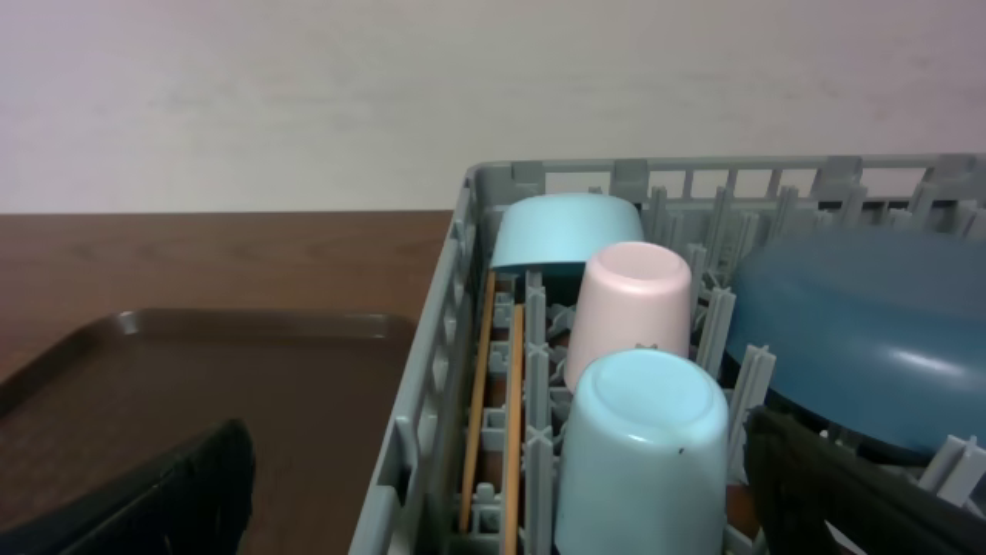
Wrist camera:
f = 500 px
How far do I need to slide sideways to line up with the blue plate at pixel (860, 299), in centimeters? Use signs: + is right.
18.8
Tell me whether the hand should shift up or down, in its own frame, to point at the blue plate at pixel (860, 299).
down
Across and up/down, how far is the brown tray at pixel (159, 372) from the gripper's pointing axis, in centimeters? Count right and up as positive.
(-25.3, -15.4)
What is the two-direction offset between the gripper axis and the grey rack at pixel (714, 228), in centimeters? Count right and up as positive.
(19.6, -7.4)
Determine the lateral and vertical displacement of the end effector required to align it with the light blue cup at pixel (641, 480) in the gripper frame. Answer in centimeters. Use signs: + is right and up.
(5.4, -6.8)
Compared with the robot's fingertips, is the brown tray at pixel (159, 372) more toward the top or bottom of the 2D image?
top
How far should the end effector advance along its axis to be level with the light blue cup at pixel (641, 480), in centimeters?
5.9
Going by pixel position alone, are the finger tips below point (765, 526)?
no
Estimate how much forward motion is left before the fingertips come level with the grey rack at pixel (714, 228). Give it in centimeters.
34.5
